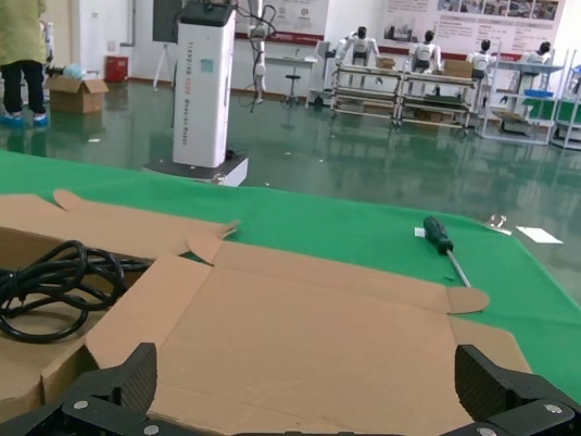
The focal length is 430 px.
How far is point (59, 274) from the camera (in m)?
0.386
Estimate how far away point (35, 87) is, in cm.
420.2
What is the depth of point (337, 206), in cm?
78.5
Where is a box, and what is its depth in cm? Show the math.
Position in the image: (456, 69)
Endpoints: (445, 67), (472, 70)
Apparent span = sqrt((472 - 445)^2 + (70 - 67)^2) = 27 px
True span ≈ 35.5 cm
Depth = focal length * true span / apparent span = 430 * 35.5 / 27 = 565.4 cm
